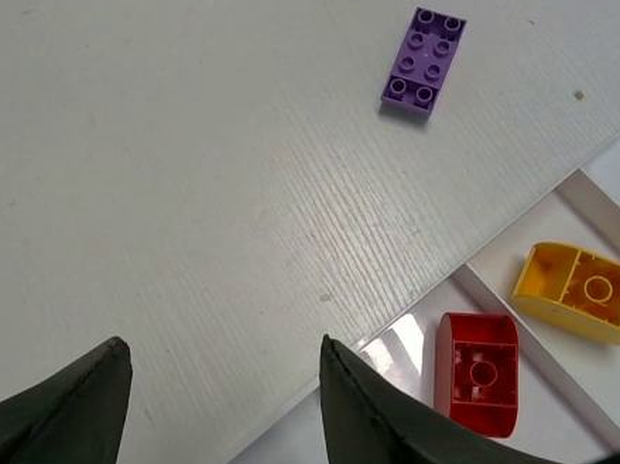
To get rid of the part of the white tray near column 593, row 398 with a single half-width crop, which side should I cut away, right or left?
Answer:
right
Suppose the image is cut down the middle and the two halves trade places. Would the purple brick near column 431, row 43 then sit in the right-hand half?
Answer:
no
